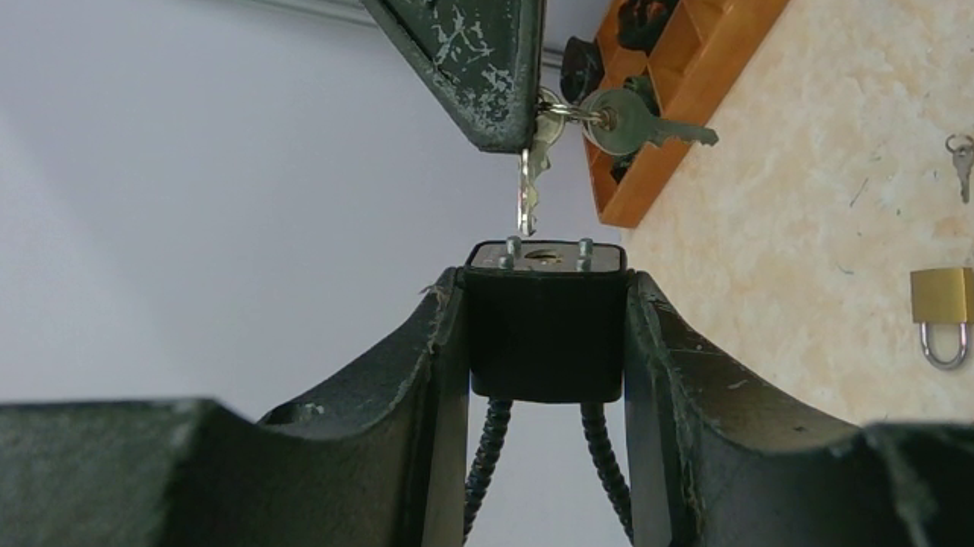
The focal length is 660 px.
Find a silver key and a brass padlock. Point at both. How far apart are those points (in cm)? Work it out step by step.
Silver key: at (964, 152), depth ≈ 38.4 cm
Brass padlock: at (945, 295), depth ≈ 37.0 cm
Offset in the image plane ≈ 8.4 cm
Depth offset = 38.4 − 37.0 = 1.4 cm
Distance = √(offset in the image plane² + depth offset²) = √(8.4² + 1.4²) = 8.5 cm
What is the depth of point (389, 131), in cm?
83.1
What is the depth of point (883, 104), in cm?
45.1
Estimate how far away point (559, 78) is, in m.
0.959
